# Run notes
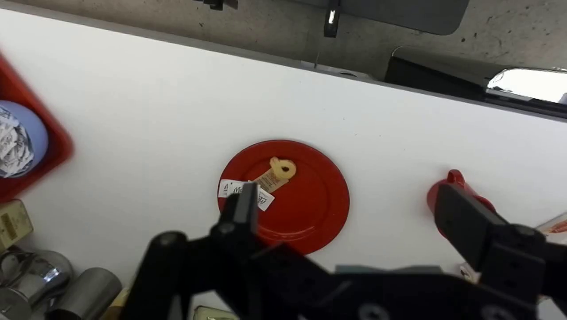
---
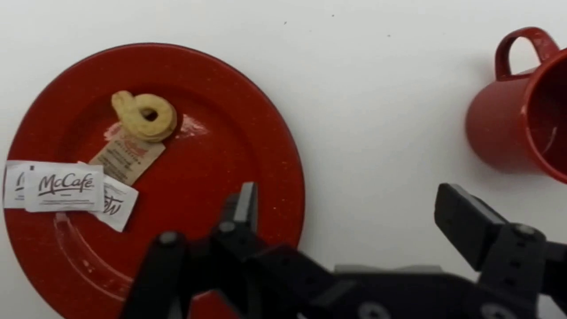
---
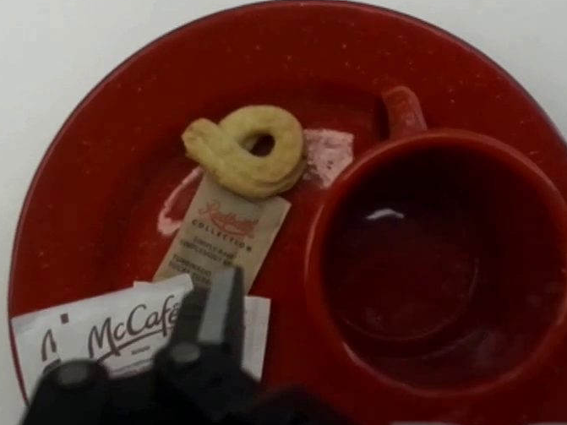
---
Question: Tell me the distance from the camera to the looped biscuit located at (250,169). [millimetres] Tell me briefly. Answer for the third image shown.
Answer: Its depth is about 274 mm.

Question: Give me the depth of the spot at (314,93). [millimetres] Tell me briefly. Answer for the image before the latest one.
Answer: I'd estimate 290 mm.

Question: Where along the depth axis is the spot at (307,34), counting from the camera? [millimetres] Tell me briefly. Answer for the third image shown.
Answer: 273 mm.

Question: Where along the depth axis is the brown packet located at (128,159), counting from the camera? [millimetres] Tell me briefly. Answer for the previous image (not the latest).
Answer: The brown packet located at (128,159) sits about 295 mm away.

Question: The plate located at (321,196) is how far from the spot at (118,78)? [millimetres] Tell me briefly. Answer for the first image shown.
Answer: Approximately 446 mm.

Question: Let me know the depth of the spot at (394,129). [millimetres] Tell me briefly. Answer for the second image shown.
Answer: I'd estimate 288 mm.

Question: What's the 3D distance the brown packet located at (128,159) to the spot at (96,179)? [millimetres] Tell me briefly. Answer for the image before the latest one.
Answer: roughly 32 mm

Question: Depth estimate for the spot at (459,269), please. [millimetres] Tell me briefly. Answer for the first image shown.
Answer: 672 mm.

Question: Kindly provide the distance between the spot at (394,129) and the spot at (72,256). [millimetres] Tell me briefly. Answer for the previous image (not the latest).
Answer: They're about 311 mm apart.

